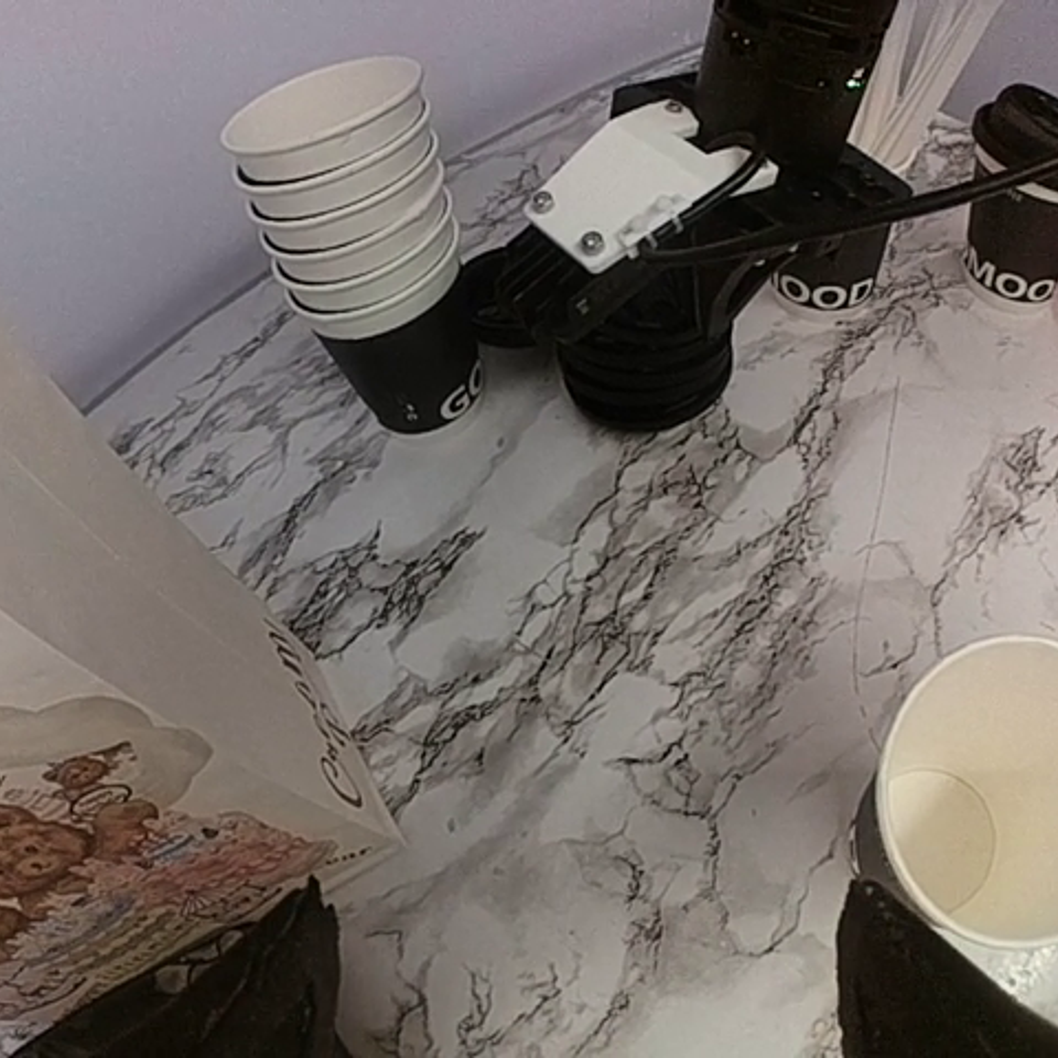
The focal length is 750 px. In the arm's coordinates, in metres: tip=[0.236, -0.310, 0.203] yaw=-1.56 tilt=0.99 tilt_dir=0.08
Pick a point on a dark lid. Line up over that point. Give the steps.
Dark lid: at (1028, 122)
Going straight down, the gripper lands at: (645, 946)
Error right in the image ≈ 0.242 m
Error up in the image ≈ 0.350 m
Image right, in the arm's axes = (cos(yaw), sin(yaw)) = (cos(-1.56), sin(-1.56)) = (0.011, -1.000)
Image up, in the arm's axes = (-sin(yaw), cos(yaw)) = (1.000, 0.011)
Move = error right * image right + error up * image up = 0.242 * (0.011, -1.000) + 0.350 * (1.000, 0.011) = (0.353, -0.238) m
New position = tip + move = (0.236, -0.310) + (0.353, -0.238) = (0.589, -0.548) m
Length of the move = sqrt(0.353^2 + (-0.238)^2) = 0.426 m
Lined up before moving (within 0.02 m)? 0.426 >= 0.02, so no
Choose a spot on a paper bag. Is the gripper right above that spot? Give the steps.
Paper bag: at (111, 761)
Going straight down, the gripper lands at: (645, 946)
Error right in the image ≈ -0.123 m
Error up in the image ≈ 0.033 m
Image right, in the arm's axes = (cos(yaw), sin(yaw)) = (cos(-1.56), sin(-1.56)) = (0.011, -1.000)
Image up, in the arm's axes = (-sin(yaw), cos(yaw)) = (1.000, 0.011)
Move = error right * image right + error up * image up = -0.123 * (0.011, -1.000) + 0.033 * (1.000, 0.011) = (0.032, 0.123) m
New position = tip + move = (0.236, -0.310) + (0.032, 0.123) = (0.268, -0.187) m
Length of the move = sqrt(0.032^2 + 0.123^2) = 0.127 m
Lined up (within 0.02 m)? 0.127 >= 0.02, so no
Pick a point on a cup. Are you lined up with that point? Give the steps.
Cup: at (1008, 814)
Going straight down, the gripper lands at: (645, 946)
Error right in the image ≈ 0.148 m
Error up in the image ≈ 0.034 m
Image right, in the arm's axes = (cos(yaw), sin(yaw)) = (cos(-1.56), sin(-1.56)) = (0.011, -1.000)
Image up, in the arm's axes = (-sin(yaw), cos(yaw)) = (1.000, 0.011)
Move = error right * image right + error up * image up = 0.148 * (0.011, -1.000) + 0.034 * (1.000, 0.011) = (0.036, -0.148) m
New position = tip + move = (0.236, -0.310) + (0.036, -0.148) = (0.272, -0.458) m
Length of the move = sqrt(0.036^2 + (-0.148)^2) = 0.152 m
Lined up (within 0.02 m)? 0.152 >= 0.02, so no
